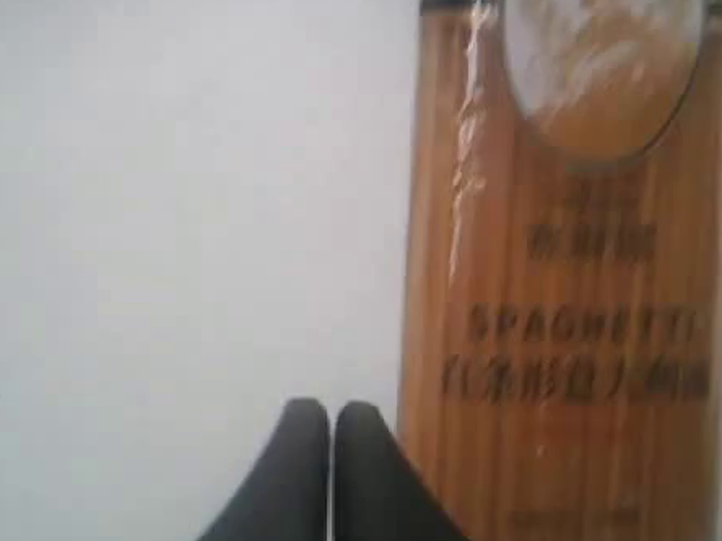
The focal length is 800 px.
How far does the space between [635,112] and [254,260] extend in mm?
107

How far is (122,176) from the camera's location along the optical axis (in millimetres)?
221

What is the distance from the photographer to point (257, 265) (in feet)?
0.73

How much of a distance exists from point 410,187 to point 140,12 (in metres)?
0.09

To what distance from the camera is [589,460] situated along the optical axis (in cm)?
20.8

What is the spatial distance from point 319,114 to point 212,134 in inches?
1.20

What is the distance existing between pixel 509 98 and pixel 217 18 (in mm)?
84

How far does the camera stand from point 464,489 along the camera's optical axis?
207 millimetres

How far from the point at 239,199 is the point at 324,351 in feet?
0.16

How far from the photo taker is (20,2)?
0.22m

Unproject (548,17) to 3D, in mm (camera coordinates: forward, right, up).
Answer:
(198, 46, 62)

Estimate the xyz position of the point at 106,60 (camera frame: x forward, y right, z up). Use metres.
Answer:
(0.221, -0.071, 0.058)

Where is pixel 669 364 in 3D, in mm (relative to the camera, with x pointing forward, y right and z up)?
(211, 79, -24)

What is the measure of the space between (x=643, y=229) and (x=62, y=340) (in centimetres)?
15.8

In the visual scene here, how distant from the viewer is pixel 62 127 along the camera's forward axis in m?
0.22

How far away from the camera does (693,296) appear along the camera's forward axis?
0.21 metres

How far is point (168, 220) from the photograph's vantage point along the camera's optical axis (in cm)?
22.2

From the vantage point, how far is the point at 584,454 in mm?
208
